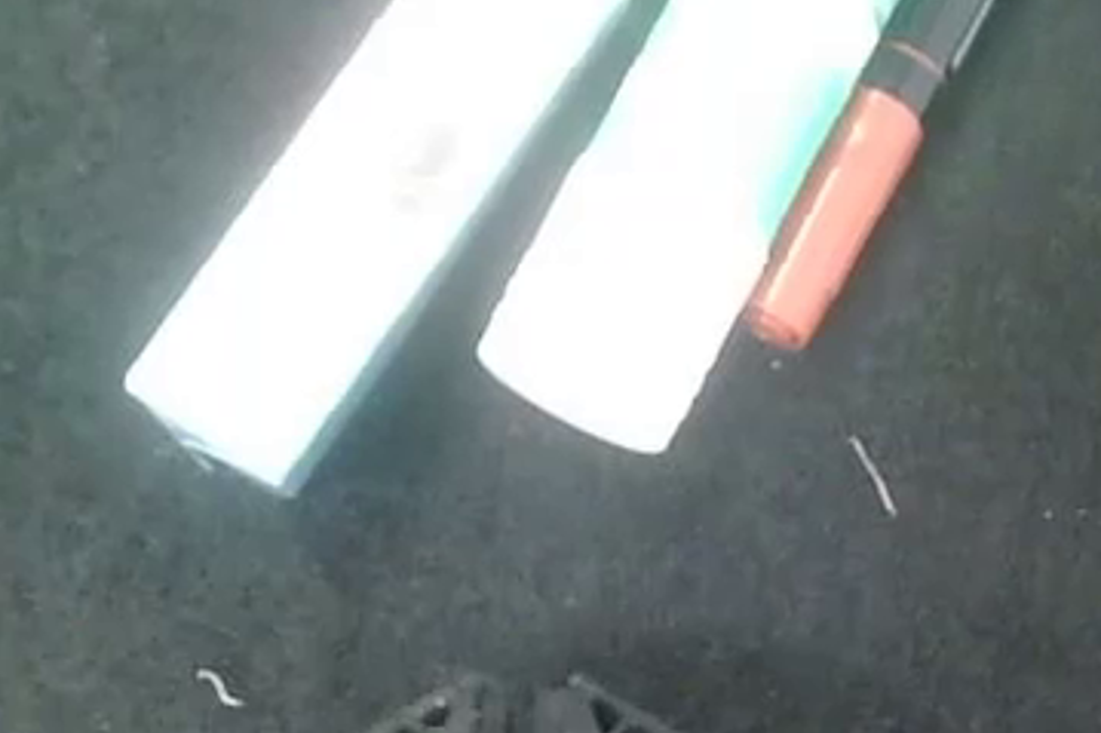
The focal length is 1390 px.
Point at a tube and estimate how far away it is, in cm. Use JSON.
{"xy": [697, 127], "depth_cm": 13.1}
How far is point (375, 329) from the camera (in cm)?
12.4
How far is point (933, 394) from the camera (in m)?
0.150
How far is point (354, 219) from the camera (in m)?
0.125
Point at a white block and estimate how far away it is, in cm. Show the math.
Location: (387, 176)
Endpoints: (311, 113), (473, 225)
Size in the image = √((473 − 311)² + (225 − 113)²) = 197 px
Real size ≈ 1.7 cm
Depth = focal length × real size / size in the image = 1390 × 1.7 / 197 = 12.0 cm
